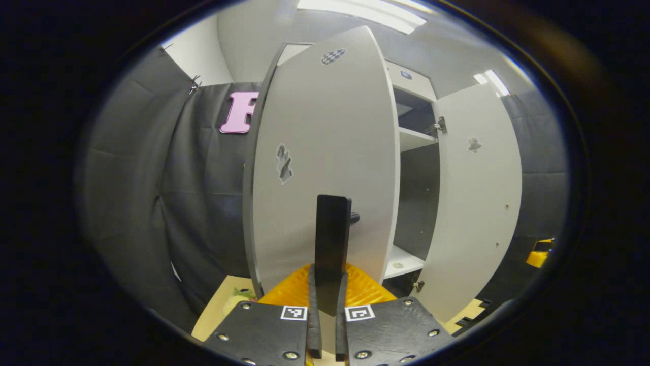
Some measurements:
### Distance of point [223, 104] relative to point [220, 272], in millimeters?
1032

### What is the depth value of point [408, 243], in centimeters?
41.1

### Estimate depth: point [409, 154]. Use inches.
17.0

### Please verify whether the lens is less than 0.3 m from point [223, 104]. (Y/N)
N

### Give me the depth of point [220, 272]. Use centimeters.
63.6

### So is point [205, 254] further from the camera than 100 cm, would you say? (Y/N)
N

